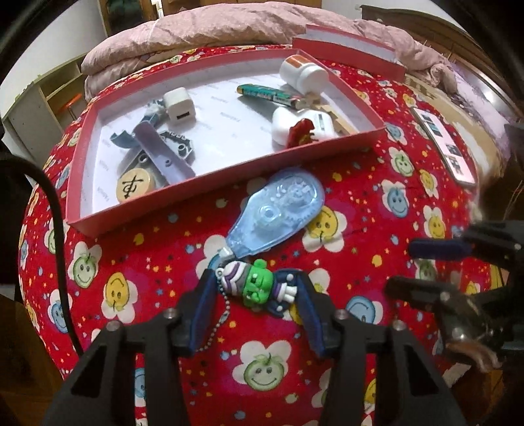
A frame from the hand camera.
Query: Does the blue correction tape dispenser measure more than 9.4 cm in width?
Options: Yes | No
Result: No
Query: Express, in the camera's frame, the shift needed to bring the green toy keychain at (258, 288) to the location of the blue correction tape dispenser at (278, 213): left/right, up/down, forward/back.
Options: right 1.4 cm, up 4.3 cm, forward 2.2 cm | right 1.4 cm, down 4.3 cm, forward 2.2 cm
Result: right 1.4 cm, up 4.3 cm, forward 2.2 cm
